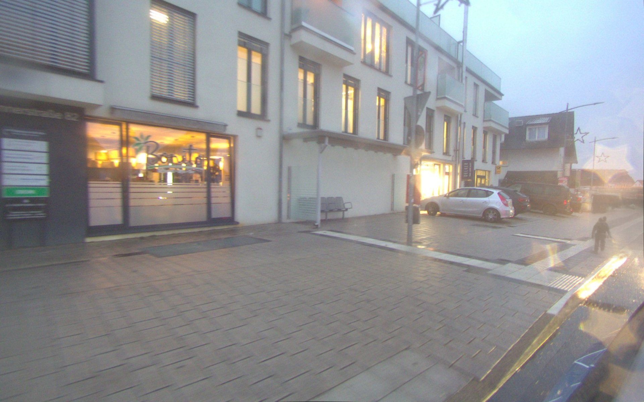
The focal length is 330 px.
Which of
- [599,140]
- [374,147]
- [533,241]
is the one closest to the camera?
[533,241]

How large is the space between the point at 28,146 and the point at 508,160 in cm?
4272

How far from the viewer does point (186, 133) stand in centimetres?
1017

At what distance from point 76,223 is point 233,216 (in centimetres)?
404

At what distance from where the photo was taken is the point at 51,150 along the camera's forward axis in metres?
6.96

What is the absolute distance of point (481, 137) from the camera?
25688mm

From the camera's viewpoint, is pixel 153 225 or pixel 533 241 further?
pixel 533 241

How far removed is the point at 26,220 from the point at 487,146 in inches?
1136

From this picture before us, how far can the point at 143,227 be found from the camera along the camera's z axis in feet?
27.7

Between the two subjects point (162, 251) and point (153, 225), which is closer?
point (162, 251)

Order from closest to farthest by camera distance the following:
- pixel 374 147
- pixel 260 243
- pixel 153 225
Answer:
pixel 260 243, pixel 153 225, pixel 374 147

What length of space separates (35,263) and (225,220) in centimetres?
497

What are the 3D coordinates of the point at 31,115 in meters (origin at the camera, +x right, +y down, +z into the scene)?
(-5.75, -1.59, 6.69)

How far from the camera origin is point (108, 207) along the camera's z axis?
796 cm

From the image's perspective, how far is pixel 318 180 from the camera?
12.9 m

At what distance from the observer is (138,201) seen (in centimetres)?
839

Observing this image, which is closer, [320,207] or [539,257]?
[539,257]

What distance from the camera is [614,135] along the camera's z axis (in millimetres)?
39465

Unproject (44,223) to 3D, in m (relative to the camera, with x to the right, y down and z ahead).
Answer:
(-5.68, 0.52, 6.92)

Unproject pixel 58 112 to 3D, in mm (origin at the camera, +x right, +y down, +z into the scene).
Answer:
(-5460, -1727, 7026)

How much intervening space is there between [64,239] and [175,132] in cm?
405

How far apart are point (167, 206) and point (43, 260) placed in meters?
3.30

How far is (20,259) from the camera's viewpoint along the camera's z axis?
6044 mm
